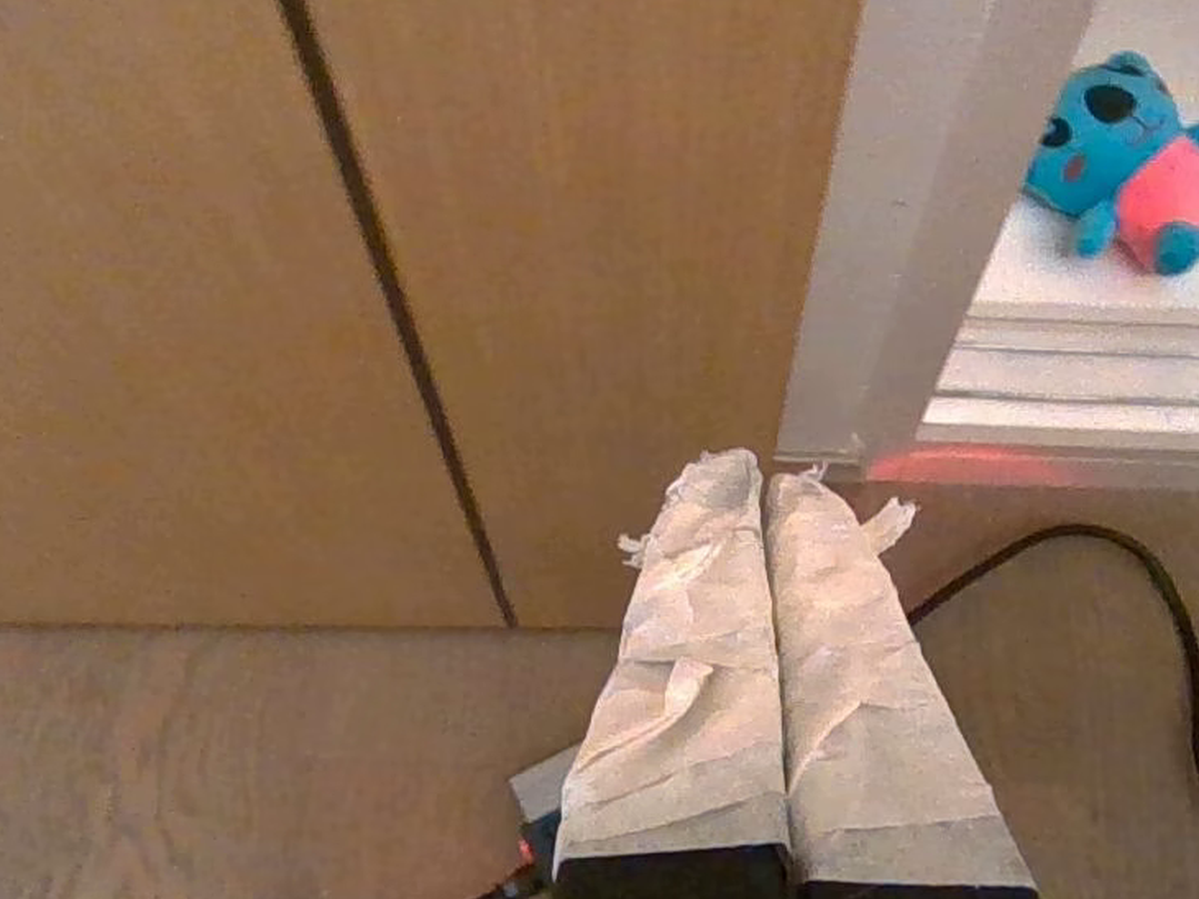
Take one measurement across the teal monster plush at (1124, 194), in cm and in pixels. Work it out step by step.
Physical span ≈ 11.8 cm
Endpoints: (1083, 256), (1178, 116)
Span in the image = √((1178 − 1083)² + (256 − 116)²) = 169 px
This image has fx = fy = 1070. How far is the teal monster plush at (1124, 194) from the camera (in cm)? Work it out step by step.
Distance = focal length × physical span ÷ span in the image = 1070 × 11.8 ÷ 169 = 74.7 cm
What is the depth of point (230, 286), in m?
0.40
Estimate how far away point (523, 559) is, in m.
0.64
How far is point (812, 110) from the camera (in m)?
0.33
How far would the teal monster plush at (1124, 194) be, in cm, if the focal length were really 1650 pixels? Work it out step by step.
Distance = focal length × physical span ÷ span in the image = 1650 × 11.8 ÷ 169 = 115.2 cm
